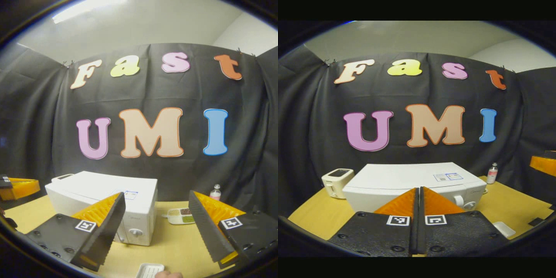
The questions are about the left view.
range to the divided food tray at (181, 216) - 47.6 centimetres
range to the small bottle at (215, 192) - 47.4 centimetres
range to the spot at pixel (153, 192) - 39.1 centimetres
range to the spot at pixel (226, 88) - 55.9 centimetres
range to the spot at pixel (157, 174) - 67.1 centimetres
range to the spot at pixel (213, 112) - 59.0 centimetres
